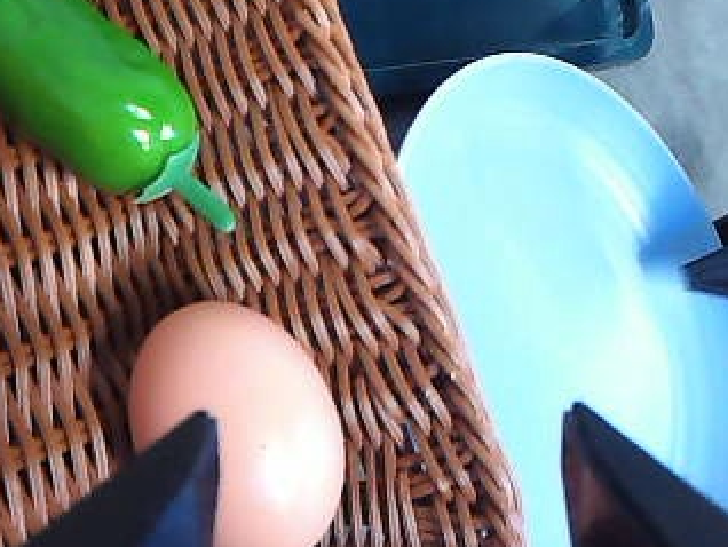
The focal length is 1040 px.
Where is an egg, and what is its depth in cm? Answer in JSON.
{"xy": [220, 358], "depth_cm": 22.7}
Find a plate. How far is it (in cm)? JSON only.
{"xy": [562, 213], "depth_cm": 40.7}
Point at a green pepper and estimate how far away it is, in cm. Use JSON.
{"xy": [1, 19], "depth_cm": 22.4}
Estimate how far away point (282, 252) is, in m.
0.26
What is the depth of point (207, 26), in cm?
26.3
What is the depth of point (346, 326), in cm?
25.5
